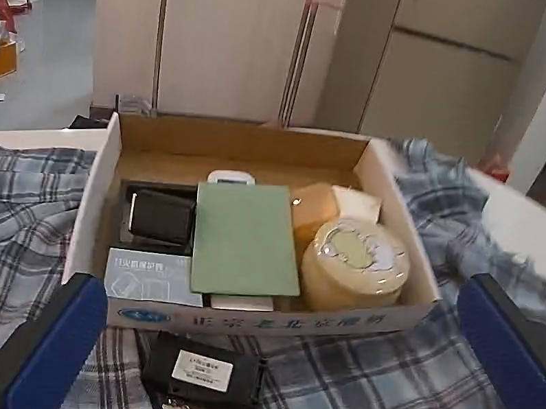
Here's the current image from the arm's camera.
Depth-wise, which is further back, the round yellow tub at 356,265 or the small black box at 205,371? The round yellow tub.
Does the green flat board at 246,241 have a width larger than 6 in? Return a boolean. False
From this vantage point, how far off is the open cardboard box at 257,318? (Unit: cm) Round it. 24 cm.
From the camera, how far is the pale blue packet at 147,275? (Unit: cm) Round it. 25 cm.
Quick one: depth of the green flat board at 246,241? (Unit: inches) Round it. 11 in.
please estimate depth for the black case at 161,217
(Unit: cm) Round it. 27 cm.
